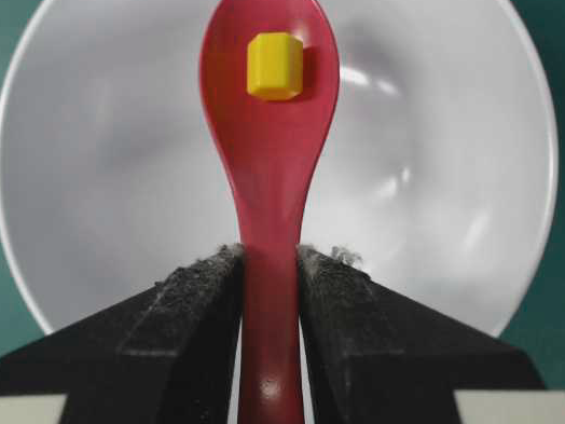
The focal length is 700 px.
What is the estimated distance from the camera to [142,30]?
0.721 feet

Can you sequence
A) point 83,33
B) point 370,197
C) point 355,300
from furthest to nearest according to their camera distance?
point 370,197 > point 83,33 > point 355,300

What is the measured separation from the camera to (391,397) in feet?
0.259

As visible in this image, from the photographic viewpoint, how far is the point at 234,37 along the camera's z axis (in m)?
0.176

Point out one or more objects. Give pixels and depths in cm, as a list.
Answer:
- bowl (104, 182): 23.0 cm
- light block (274, 66): 16.6 cm

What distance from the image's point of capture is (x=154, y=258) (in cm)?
23.9

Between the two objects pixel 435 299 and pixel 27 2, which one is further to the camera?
pixel 27 2

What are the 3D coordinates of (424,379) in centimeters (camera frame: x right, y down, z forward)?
(1.7, 2.0, 8.2)

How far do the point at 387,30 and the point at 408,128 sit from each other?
0.108ft

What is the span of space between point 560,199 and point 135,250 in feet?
0.493

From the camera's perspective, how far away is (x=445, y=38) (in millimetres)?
207

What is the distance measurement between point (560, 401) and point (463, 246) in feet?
0.445

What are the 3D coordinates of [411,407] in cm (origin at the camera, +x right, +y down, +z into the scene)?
(1.4, 2.2, 7.7)

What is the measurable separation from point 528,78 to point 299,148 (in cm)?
6.1

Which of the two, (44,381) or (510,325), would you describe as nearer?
(44,381)

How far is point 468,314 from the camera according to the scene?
19.5 cm

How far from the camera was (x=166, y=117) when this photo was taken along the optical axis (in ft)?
0.790

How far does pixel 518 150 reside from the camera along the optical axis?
0.618ft
